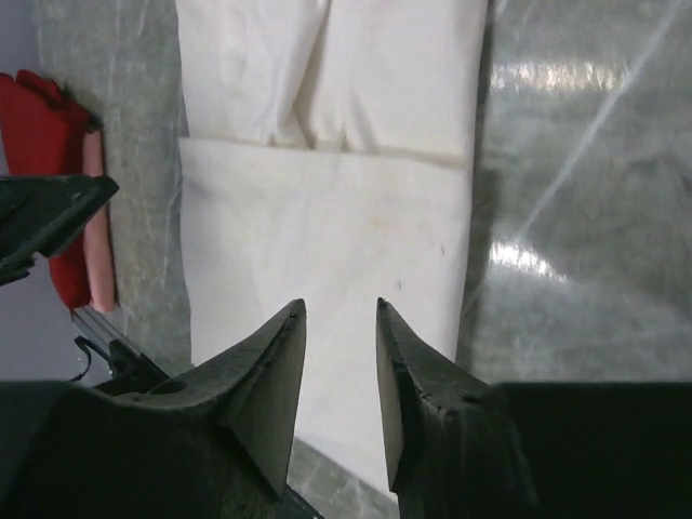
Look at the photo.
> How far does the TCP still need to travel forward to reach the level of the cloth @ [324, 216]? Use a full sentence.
The forward offset of the cloth @ [324, 216] from the gripper's fingertips along the gripper's pointing direction is 90 mm.
